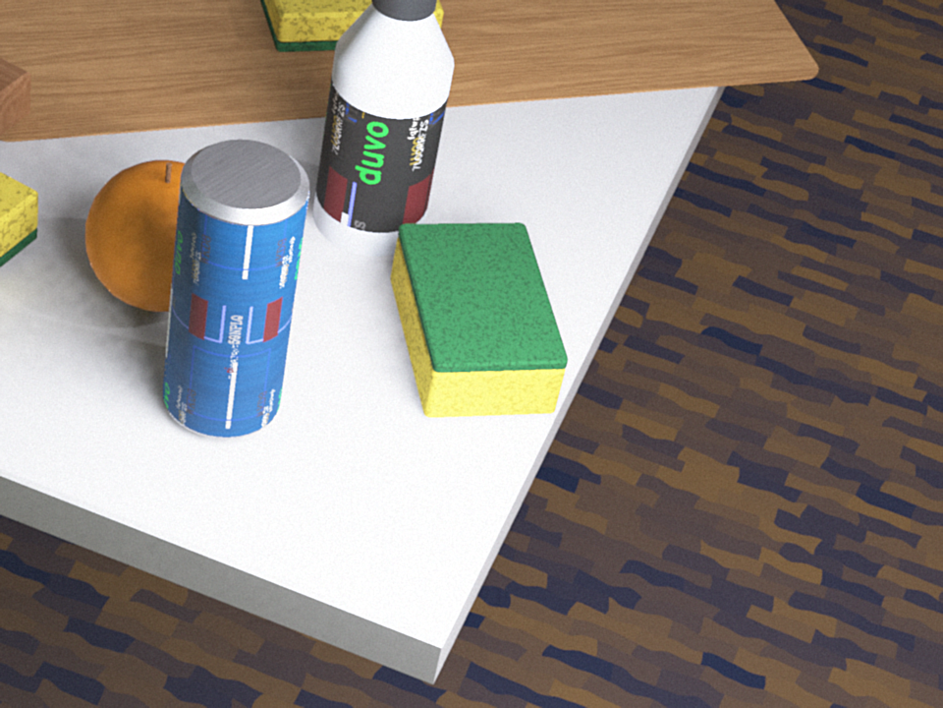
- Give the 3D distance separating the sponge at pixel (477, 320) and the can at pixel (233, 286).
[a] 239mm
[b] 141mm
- [b]
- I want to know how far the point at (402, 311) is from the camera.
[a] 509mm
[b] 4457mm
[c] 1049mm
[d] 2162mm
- [c]
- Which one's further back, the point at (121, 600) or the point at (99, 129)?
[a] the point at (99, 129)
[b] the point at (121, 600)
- [b]
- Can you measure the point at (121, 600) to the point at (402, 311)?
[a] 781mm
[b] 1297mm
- [a]
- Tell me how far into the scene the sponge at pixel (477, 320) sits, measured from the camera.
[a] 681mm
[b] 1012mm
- [b]
